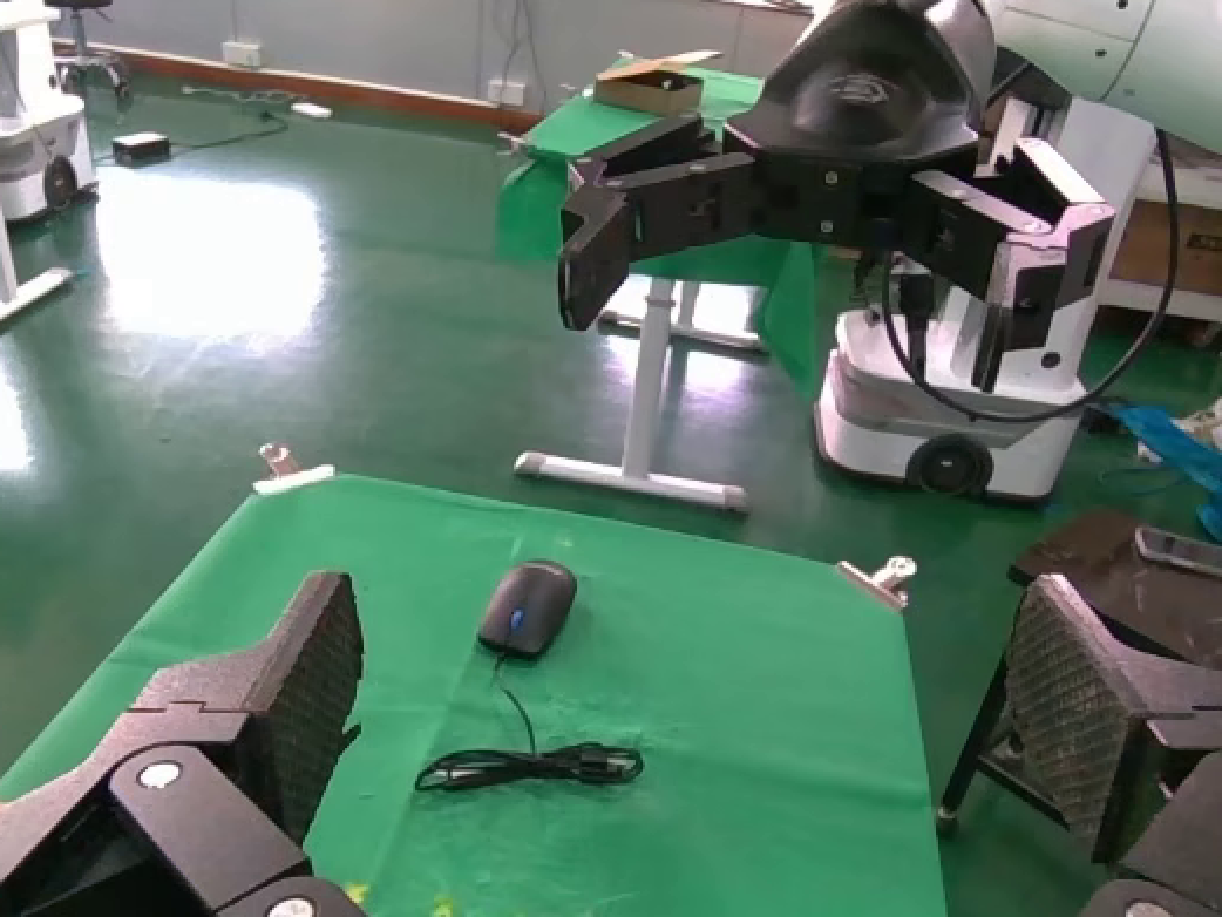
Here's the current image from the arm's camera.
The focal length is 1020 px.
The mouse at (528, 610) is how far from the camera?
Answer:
78.0 cm.
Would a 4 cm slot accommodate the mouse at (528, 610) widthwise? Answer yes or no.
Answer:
No.
